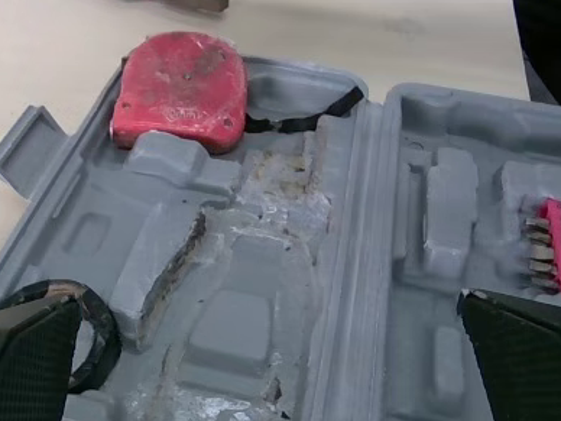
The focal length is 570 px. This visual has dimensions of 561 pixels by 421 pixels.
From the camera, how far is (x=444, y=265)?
21.2 cm

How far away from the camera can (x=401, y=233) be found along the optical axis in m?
0.220

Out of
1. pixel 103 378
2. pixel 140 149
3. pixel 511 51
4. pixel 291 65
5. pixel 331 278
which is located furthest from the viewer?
pixel 511 51

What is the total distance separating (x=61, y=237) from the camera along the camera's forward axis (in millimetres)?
211

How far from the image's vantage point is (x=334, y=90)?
283mm

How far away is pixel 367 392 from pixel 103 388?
8.2cm

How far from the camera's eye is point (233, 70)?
0.271 meters

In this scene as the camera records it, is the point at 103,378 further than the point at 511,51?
No

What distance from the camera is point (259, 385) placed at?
7.01 inches

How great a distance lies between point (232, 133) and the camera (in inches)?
9.99

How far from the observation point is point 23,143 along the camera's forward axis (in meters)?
0.216

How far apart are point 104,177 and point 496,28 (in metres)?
0.266

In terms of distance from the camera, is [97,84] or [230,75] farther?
[97,84]

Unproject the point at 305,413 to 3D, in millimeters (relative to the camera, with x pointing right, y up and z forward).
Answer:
(8, -61, 167)

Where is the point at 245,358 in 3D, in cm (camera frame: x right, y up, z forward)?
(-1.2, -4.9, 18.4)

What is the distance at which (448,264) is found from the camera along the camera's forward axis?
212mm

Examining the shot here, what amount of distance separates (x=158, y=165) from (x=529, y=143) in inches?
6.64

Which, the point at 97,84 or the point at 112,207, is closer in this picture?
the point at 112,207

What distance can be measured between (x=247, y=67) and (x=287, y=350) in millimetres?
155

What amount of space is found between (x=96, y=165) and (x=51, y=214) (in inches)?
1.46

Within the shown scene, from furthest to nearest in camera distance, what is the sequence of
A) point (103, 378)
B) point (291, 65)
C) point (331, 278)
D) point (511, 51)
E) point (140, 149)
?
point (511, 51), point (291, 65), point (140, 149), point (331, 278), point (103, 378)

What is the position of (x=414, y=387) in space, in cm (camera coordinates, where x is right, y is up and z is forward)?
(4.2, -5.6, 17.8)

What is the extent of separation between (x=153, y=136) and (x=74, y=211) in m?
0.049
